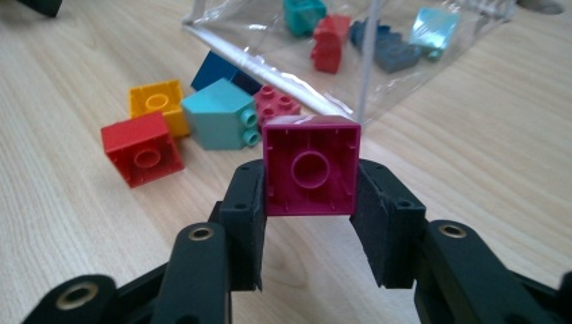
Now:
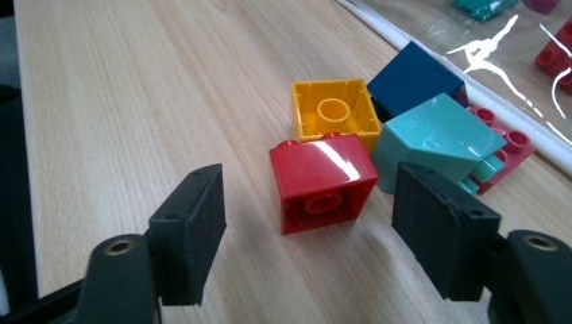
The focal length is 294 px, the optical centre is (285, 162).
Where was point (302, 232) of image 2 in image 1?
[145, 184]
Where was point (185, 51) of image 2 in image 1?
[60, 83]
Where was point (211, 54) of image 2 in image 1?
[82, 82]
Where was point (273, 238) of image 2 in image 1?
[124, 191]
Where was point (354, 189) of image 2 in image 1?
[162, 144]
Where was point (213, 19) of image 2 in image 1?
[85, 56]
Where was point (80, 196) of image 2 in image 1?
out of view
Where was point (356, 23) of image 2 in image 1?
[199, 43]
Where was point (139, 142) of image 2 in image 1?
[21, 151]
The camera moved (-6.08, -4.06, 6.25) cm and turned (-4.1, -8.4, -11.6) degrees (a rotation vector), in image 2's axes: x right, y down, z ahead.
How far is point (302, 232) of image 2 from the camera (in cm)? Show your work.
Match in image 1: (145, 184)
Lens distortion: small
With the camera's turn undone = (145, 184) rotated by (4.1, 8.4, 11.6) degrees = (195, 140)
Shift in x = 195 - 302 = -107 px
Pixels from centre = 195 - 285 = -90 px
Depth = (focal length × move right - pixels from centre × move ahead) / shift = (294 × (-6.08) - (-90) × 6.25) / (-107) = (-1787.52 - (-562.5)) / (-107) = -1225.02 / (-107) = 11.4 cm
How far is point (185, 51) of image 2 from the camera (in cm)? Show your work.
Match in image 1: (60, 83)
Lens distortion: small
With the camera's turn undone = (60, 83) rotated by (4.1, 8.4, 11.6) degrees = (137, 31)
Shift in x = 137 - 185 = -48 px
Pixels from centre = 137 - 285 = -148 px
Depth = (focal length × move right - pixels from centre × move ahead) / shift = (294 × (-6.08) - (-148) × 6.25) / (-48) = (-1787.52 - (-925)) / (-48) = -862.52 / (-48) = 18.0 cm
